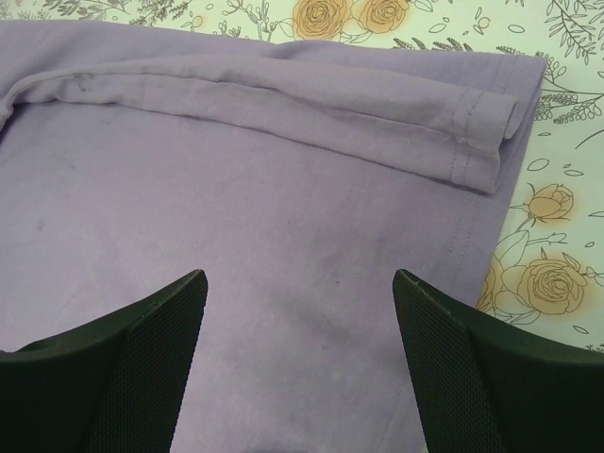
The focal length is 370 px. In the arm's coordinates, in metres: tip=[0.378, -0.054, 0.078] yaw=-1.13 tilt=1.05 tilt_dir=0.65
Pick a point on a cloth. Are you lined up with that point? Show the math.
Cloth: at (296, 170)
Going straight down, the gripper lands at: (341, 279)
Offset right in the picture ≈ -0.027 m
Offset up in the picture ≈ 0.066 m
Picture right, in the arm's axes = (cos(yaw), sin(yaw)) = (cos(-1.13), sin(-1.13)) = (0.427, -0.904)
Picture up, in the arm's axes = (-sin(yaw), cos(yaw)) = (0.904, 0.427)
Move = offset right × picture right + offset up × picture up = -0.027 × (0.427, -0.904) + 0.066 × (0.904, 0.427) = (0.048, 0.053) m
Goal = tip + move = (0.378, -0.054) + (0.048, 0.053) = (0.426, -0.001) m
Length of the move = √(0.048² + 0.053²) = 0.072 m
Lined up (within 0.02 m)? 0.072 ≥ 0.02, so no
